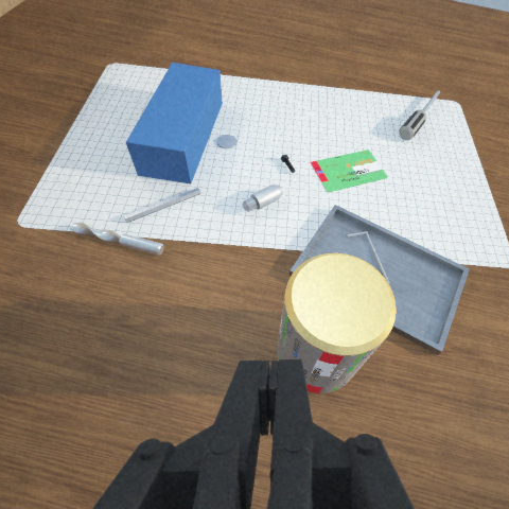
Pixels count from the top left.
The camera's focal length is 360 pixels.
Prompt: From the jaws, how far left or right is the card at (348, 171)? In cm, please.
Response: 7.5cm to the right

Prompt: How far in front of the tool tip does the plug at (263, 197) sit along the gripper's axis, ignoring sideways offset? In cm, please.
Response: 29.8cm

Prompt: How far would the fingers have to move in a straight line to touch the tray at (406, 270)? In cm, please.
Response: 29.3cm

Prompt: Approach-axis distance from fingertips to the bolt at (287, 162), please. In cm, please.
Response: 35.6cm

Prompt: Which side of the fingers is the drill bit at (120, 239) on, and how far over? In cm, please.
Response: 16.4cm to the left

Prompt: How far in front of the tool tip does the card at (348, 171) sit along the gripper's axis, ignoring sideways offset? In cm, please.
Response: 36.5cm

